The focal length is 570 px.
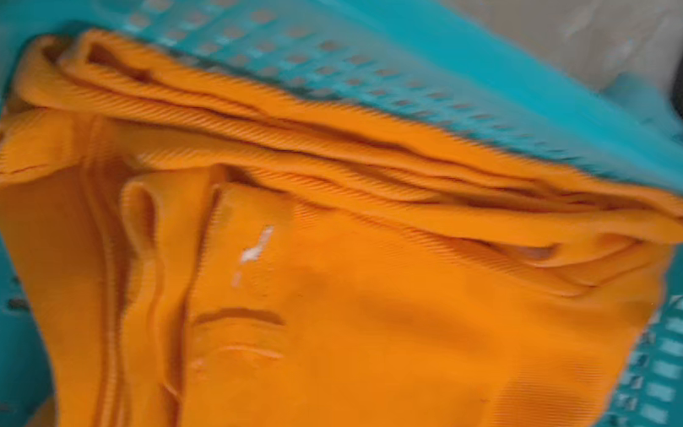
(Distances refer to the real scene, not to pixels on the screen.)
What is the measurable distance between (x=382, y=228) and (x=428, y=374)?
0.234 feet

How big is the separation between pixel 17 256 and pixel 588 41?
0.33 m

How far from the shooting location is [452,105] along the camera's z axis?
0.18 metres

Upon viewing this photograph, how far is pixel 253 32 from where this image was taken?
0.14 metres

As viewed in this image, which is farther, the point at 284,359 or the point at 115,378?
the point at 284,359

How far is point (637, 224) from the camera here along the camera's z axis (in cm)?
26.4

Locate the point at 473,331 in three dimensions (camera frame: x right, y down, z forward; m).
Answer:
(0.057, 0.049, 0.273)

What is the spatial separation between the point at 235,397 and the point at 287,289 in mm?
40

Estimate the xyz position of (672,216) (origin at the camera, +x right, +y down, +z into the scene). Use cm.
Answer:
(14.1, 0.0, 26.8)

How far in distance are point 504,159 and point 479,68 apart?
0.243 feet

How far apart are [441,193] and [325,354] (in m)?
0.07

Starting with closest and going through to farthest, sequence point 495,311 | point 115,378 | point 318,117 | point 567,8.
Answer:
point 115,378
point 318,117
point 495,311
point 567,8

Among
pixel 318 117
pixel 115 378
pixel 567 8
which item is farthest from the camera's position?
pixel 567 8

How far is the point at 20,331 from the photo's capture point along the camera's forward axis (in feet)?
0.61

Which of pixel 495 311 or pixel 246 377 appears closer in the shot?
pixel 246 377

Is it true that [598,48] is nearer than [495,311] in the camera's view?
No

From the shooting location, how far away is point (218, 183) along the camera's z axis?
0.18 metres

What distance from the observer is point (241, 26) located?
0.467 ft

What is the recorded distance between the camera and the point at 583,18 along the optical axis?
34.9cm

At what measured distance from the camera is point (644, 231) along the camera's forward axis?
26.8 centimetres

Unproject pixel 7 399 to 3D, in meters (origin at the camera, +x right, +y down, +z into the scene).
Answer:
(-0.117, 0.060, 0.188)

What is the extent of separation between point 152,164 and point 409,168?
9.5 centimetres

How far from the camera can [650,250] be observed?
284 mm
